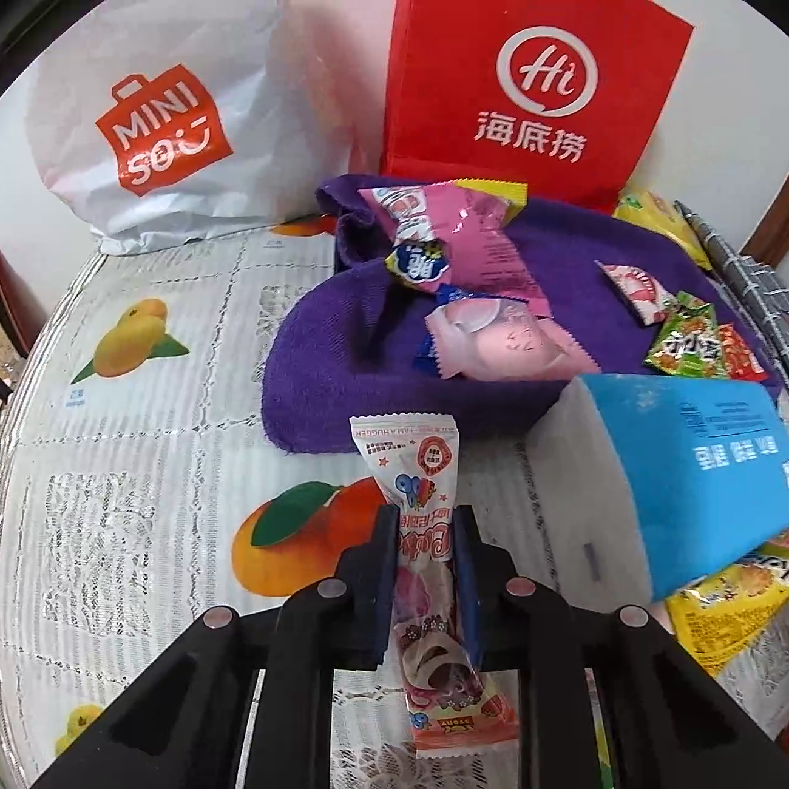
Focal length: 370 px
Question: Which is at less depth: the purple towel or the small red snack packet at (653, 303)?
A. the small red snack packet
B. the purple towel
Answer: B

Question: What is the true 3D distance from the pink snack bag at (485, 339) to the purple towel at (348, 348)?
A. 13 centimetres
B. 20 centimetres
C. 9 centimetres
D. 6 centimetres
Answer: D

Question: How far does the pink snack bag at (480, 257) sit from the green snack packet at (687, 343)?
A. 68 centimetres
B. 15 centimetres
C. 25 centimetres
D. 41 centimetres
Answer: B

